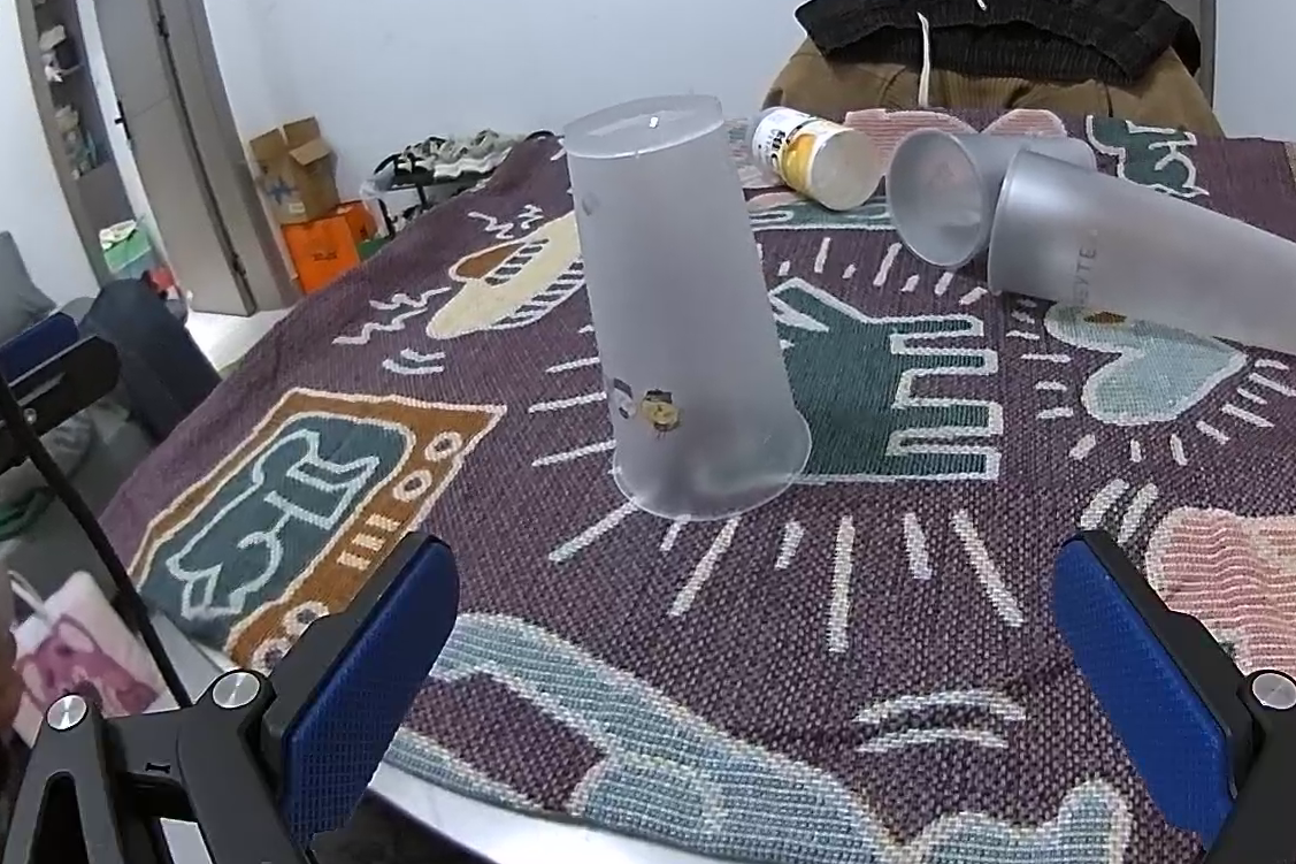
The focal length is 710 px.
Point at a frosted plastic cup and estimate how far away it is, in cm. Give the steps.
Pixel: (712, 434)
Endpoints: (618, 106), (728, 514)
Size in the image = √((728 − 618)² + (514 − 106)²) = 423 px
Physical size ≈ 16.5 cm
Distance = focal length × physical size / size in the image = 710 × 16.5 / 423 = 27.7 cm
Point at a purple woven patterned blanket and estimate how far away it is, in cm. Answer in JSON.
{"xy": [840, 682], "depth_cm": 20.6}
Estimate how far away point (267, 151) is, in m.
2.26
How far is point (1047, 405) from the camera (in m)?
0.31
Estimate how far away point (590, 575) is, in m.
0.26
